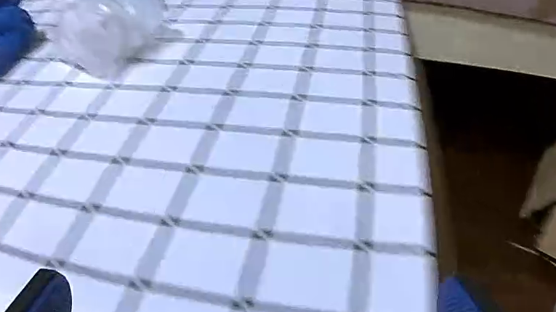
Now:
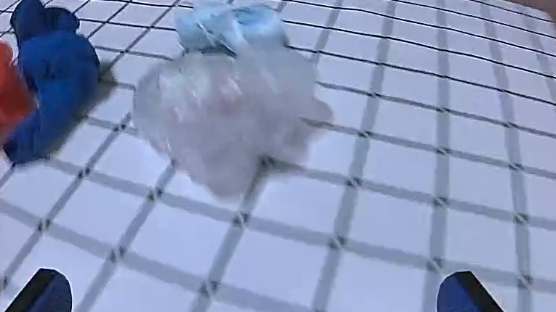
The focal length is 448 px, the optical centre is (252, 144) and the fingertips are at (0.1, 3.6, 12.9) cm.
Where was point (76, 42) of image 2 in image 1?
[21, 12]
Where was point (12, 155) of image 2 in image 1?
out of view
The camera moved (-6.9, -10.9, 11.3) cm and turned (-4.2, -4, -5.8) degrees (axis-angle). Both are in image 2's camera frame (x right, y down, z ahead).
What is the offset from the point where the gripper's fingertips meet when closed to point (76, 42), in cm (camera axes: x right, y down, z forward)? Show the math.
Same point in image 1: (21, 12)
Lens distortion: too large to triangulate
Estimated depth ≈ 26.1 cm
Right of the camera ≈ -11.1 cm
Down from the camera ≈ -6.4 cm
Offset = (right, down, depth) - fingertips = (-11.1, -6.4, 26.1) - (0.1, 3.6, 12.9) = (-11.2, -10.0, 13.2) cm
Is that point where the fingertips would close? no
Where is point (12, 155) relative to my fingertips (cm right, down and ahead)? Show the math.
Same point in image 1: out of view, so can't triangulate
Estimated depth ≈ 22.9 cm
Right of the camera ≈ -13.7 cm
Down from the camera ≈ 0.6 cm
Offset = (right, down, depth) - fingertips = (-13.7, 0.6, 22.9) - (0.1, 3.6, 12.9) = (-13.8, -3.0, 10.0) cm
Is that point where the fingertips would close? no
